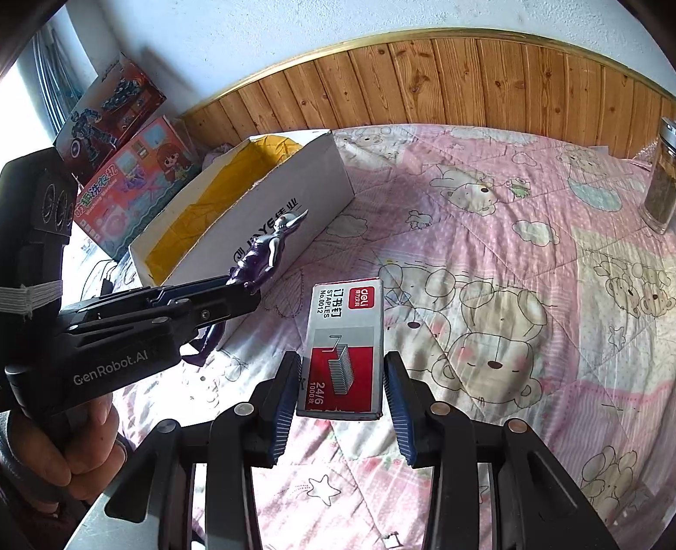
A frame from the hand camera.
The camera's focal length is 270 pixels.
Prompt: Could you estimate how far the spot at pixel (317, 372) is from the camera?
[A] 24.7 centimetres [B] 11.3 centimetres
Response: [B] 11.3 centimetres

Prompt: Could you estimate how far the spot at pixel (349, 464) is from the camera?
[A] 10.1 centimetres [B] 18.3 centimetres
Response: [B] 18.3 centimetres

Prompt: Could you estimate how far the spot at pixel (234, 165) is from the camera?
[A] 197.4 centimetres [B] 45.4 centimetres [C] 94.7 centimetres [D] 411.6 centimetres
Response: [B] 45.4 centimetres

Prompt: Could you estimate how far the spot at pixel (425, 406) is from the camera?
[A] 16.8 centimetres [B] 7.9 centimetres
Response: [B] 7.9 centimetres

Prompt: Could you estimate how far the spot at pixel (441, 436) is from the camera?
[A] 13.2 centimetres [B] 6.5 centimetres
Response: [B] 6.5 centimetres

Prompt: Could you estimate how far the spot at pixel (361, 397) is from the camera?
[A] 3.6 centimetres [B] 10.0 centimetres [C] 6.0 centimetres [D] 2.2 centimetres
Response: [B] 10.0 centimetres

